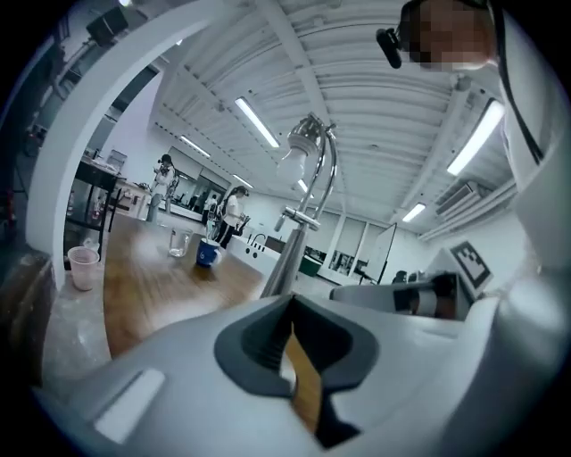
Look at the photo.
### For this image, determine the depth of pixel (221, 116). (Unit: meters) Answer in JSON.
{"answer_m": 2.13}

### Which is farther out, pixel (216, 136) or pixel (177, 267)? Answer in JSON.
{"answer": "pixel (216, 136)"}

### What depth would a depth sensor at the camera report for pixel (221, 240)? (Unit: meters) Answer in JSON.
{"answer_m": 2.23}

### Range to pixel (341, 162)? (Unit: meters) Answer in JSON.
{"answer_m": 2.49}

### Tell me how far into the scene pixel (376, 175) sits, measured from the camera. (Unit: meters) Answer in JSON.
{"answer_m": 2.37}

